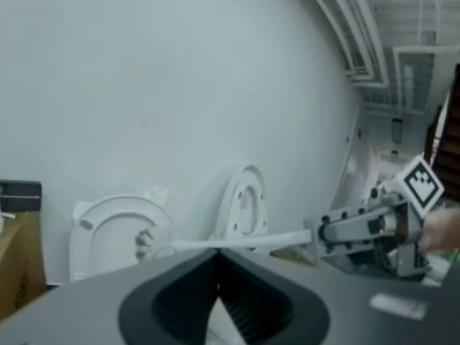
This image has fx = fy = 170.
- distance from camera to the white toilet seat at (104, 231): 0.487 m
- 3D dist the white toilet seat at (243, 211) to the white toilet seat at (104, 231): 0.835 m
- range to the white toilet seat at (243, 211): 1.114 m
